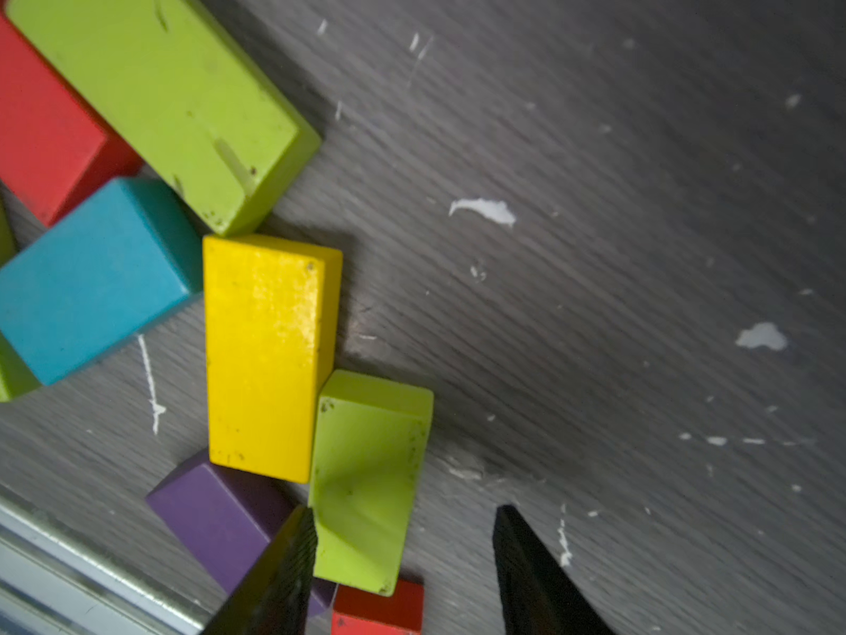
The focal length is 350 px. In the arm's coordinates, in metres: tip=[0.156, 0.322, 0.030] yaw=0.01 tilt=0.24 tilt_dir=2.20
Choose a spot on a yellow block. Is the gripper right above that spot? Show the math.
Yellow block: at (264, 357)
Going straight down, the gripper lands at: (414, 513)
Error right in the image ≈ -0.037 m
Error up in the image ≈ 0.042 m
Image right, in the arm's axes = (cos(yaw), sin(yaw)) = (cos(0.01), sin(0.01)) = (1.000, 0.010)
Image up, in the arm's axes = (-sin(yaw), cos(yaw)) = (-0.010, 1.000)
Move = error right × image right + error up × image up = -0.037 × (1.000, 0.010) + 0.042 × (-0.010, 1.000) = (-0.037, 0.042) m
New position = tip + move = (0.156, 0.322) + (-0.037, 0.042) = (0.119, 0.364) m
Length of the move = √((-0.037)² + 0.042²) = 0.056 m
Lined up (within 0.02 m)? 0.056 ≥ 0.02, so no
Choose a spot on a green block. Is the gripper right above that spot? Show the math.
Green block: at (366, 478)
Going straight down, the gripper lands at: (414, 513)
Error right in the image ≈ -0.013 m
Error up in the image ≈ 0.010 m
Image right, in the arm's axes = (cos(yaw), sin(yaw)) = (cos(0.01), sin(0.01)) = (1.000, 0.010)
Image up, in the arm's axes = (-sin(yaw), cos(yaw)) = (-0.010, 1.000)
Move = error right × image right + error up × image up = -0.013 × (1.000, 0.010) + 0.010 × (-0.010, 1.000) = (-0.013, 0.010) m
New position = tip + move = (0.156, 0.322) + (-0.013, 0.010) = (0.143, 0.332) m
Length of the move = √((-0.013)² + 0.010²) = 0.016 m
Lined up (within 0.02 m)? 0.016 < 0.02, so yes
